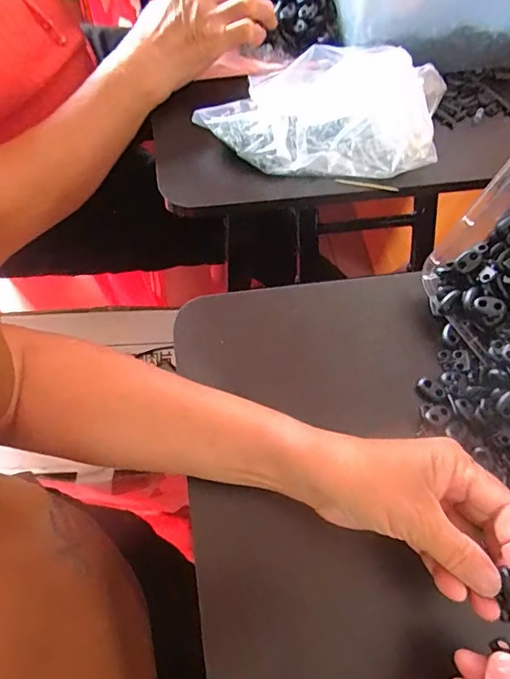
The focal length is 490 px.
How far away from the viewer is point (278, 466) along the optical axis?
0.959ft

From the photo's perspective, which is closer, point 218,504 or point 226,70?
point 218,504

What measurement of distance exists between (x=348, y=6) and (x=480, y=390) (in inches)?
15.52

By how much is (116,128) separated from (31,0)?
0.633 ft

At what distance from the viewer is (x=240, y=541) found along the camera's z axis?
1.181ft

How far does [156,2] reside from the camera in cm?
48.6

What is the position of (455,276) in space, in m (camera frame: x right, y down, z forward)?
(0.162, -0.051, 0.399)

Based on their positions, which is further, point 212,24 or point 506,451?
point 212,24

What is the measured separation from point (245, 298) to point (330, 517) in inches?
7.10

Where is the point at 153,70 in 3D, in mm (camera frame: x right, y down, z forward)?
(-96, -254, 465)

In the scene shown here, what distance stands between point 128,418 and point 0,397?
0.074m

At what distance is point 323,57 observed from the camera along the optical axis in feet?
1.610

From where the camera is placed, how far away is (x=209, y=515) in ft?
1.176

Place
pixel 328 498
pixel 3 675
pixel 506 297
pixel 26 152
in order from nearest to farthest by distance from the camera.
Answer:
1. pixel 3 675
2. pixel 328 498
3. pixel 506 297
4. pixel 26 152

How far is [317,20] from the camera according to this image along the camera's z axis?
1.732 feet

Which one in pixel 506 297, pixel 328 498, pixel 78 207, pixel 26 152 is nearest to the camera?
pixel 328 498

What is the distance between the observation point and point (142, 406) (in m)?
0.303

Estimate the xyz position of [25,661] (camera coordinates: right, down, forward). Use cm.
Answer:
(-11.0, 15.5, 23.7)

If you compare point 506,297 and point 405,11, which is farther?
point 405,11

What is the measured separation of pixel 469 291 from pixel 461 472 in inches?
6.00

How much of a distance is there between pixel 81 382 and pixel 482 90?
19.93 inches

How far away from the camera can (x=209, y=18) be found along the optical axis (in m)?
0.472

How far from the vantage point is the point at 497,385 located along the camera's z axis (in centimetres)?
36.1
